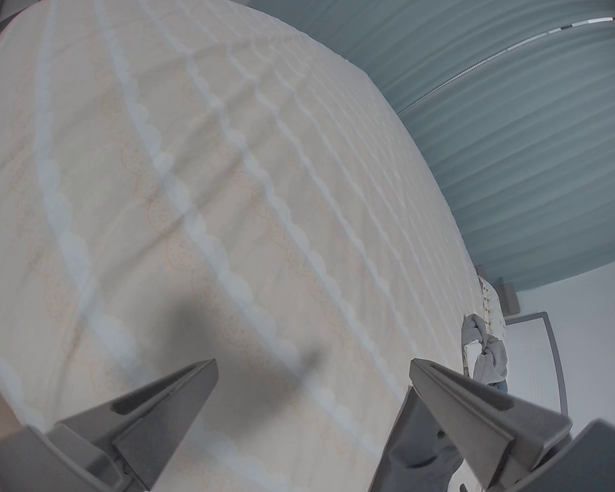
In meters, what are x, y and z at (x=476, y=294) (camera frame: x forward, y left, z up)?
(0.843, -0.862, -0.229)

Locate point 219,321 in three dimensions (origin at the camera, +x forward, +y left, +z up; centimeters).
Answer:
(11.4, 5.4, -4.5)

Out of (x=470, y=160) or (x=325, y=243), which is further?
(x=470, y=160)

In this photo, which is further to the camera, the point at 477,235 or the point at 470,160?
the point at 477,235

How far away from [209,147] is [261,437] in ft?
0.711

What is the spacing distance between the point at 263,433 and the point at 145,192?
17.3cm

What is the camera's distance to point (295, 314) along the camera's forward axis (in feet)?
0.499

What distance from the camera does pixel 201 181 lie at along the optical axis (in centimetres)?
13.9

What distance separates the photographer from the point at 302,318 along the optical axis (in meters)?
0.155

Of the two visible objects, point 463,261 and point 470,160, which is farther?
point 470,160

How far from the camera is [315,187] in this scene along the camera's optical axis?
0.225 meters

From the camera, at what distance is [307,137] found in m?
0.252

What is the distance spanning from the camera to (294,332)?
145 mm

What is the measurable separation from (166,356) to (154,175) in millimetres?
113

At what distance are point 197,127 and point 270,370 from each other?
198 mm

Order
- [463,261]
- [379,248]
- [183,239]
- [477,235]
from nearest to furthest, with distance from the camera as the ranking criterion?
[183,239]
[379,248]
[463,261]
[477,235]

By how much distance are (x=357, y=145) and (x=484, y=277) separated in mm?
1705

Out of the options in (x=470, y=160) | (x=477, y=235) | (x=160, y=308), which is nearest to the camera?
(x=160, y=308)

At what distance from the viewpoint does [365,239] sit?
0.845 ft

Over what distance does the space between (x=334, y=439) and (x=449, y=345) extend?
1.278ft

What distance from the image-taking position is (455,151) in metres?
1.095

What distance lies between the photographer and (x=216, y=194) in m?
0.143

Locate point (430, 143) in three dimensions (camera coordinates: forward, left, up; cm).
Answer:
(116.1, -80.1, 69.3)
